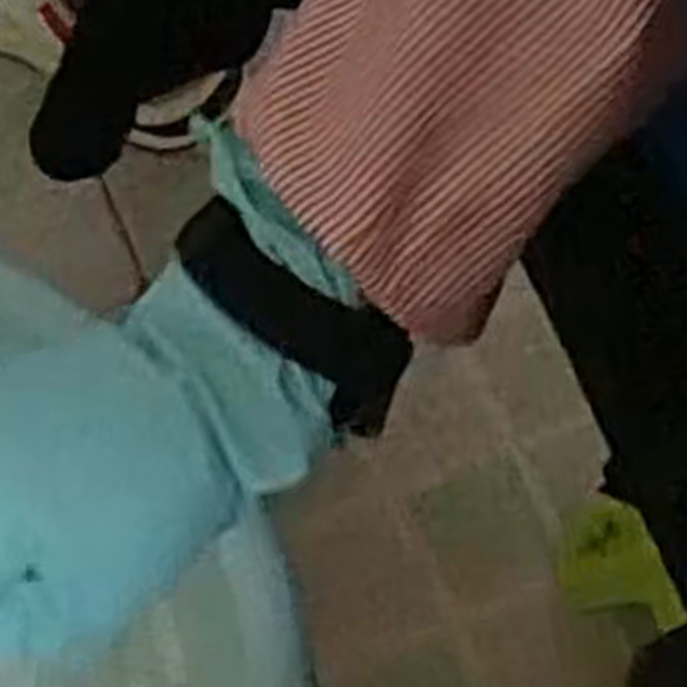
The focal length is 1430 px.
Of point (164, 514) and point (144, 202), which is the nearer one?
point (164, 514)

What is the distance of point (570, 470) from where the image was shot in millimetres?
774

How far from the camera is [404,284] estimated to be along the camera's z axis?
374mm

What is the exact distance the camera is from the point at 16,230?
31.38 inches

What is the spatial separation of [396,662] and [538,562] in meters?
0.09

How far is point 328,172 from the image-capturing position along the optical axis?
369 mm

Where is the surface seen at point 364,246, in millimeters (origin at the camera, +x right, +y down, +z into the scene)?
(5, -25, 369)

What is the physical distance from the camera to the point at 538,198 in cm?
37.4

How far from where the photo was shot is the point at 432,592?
750 millimetres

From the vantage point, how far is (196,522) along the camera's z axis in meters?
0.38

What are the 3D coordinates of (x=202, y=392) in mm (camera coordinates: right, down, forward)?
(-38, 13, 381)

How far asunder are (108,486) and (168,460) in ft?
0.06

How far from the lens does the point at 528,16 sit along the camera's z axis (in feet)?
1.19

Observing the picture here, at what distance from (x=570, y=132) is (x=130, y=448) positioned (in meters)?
0.14

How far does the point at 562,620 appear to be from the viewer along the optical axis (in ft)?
2.47

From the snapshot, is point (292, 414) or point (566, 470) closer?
point (292, 414)

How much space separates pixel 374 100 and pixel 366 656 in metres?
0.42

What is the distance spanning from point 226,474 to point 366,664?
0.38m

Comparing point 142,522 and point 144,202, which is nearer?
point 142,522

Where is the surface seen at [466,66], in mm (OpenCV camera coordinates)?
(31, -70, 367)

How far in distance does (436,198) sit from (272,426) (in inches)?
2.88
